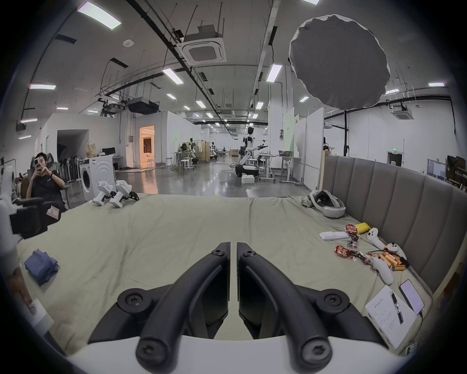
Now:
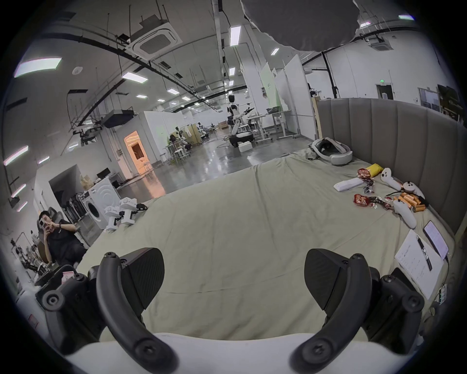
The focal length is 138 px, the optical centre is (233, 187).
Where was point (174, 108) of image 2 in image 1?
[195, 120]
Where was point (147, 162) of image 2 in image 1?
[152, 159]
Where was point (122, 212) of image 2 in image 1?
[114, 192]
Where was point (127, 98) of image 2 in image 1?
[158, 92]
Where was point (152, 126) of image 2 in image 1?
[170, 128]
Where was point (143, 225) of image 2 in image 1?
[129, 212]
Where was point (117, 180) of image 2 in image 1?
[118, 163]
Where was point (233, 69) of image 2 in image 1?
[262, 103]
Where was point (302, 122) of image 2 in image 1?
[308, 172]
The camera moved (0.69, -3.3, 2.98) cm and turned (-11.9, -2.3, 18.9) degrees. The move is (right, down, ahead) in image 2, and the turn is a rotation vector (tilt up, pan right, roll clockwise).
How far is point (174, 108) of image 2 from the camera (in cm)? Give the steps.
Same point in image 1: (195, 120)
Lens distortion: too large to triangulate
Estimated depth: about 632.2 cm
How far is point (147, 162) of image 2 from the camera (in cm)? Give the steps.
Same point in image 1: (152, 159)
Lens distortion: too large to triangulate
Estimated depth: about 630.7 cm
